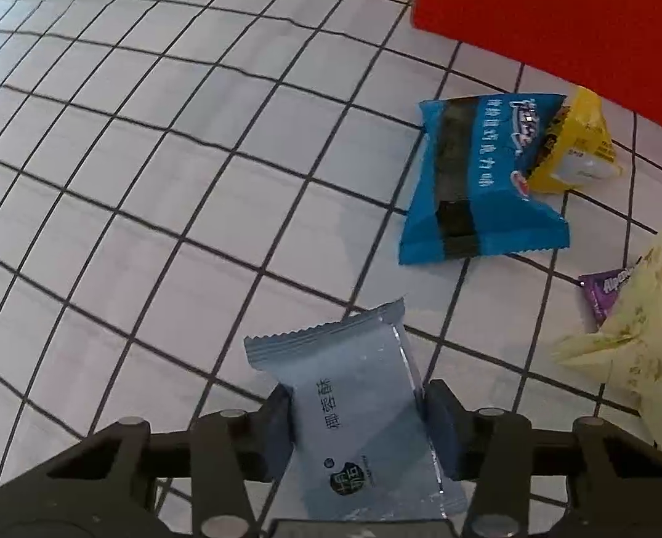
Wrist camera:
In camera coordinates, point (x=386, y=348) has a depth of 0.144 meters.
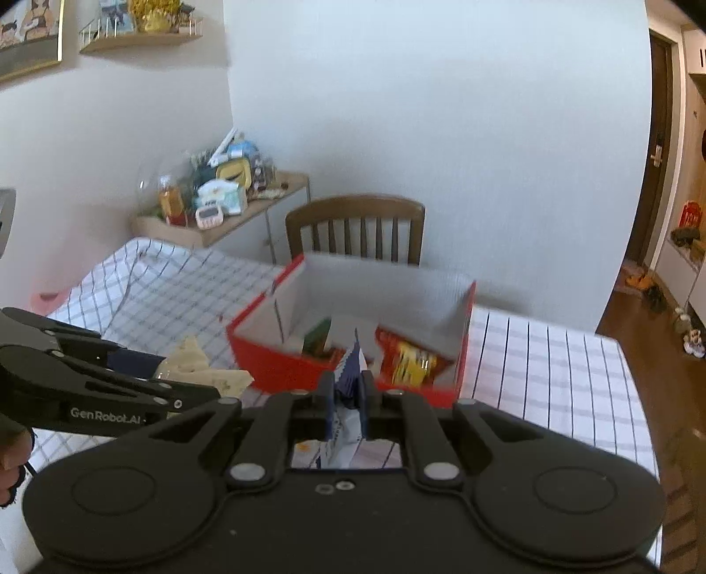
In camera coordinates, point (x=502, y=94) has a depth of 0.808 meters.
